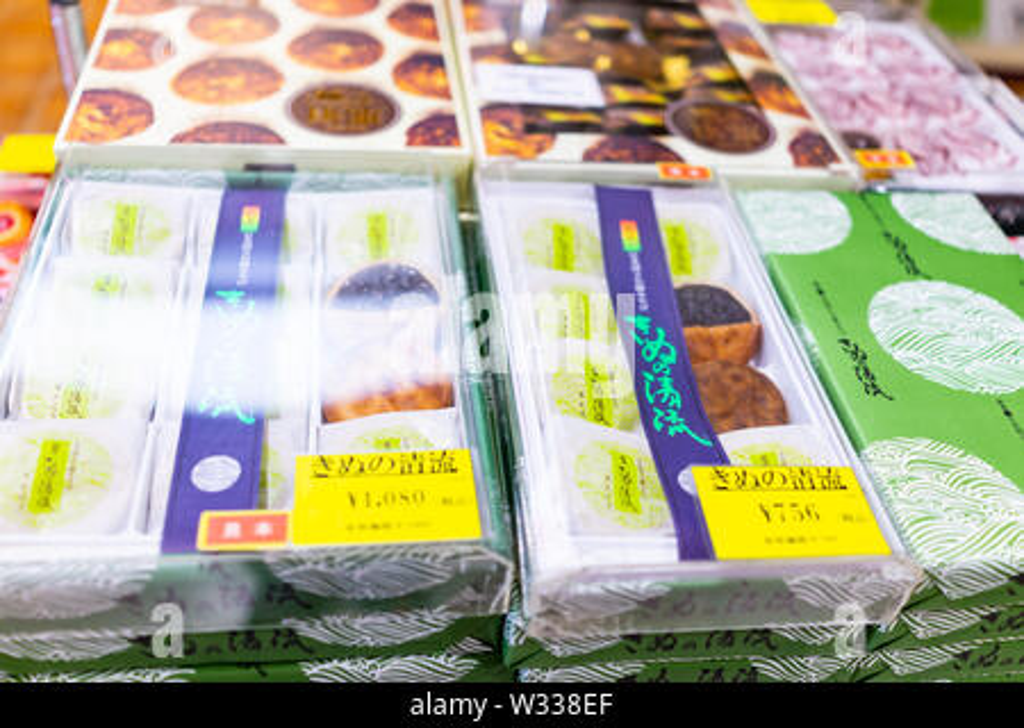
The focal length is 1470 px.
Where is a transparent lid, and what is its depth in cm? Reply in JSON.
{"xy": [617, 447], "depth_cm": 62.2}
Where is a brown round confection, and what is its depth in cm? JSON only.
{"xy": [392, 401], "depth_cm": 64.1}
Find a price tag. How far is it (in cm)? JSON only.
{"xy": [786, 513], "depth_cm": 59.5}
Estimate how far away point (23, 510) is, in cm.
57.1
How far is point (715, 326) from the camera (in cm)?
70.0
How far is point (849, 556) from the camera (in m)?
0.584
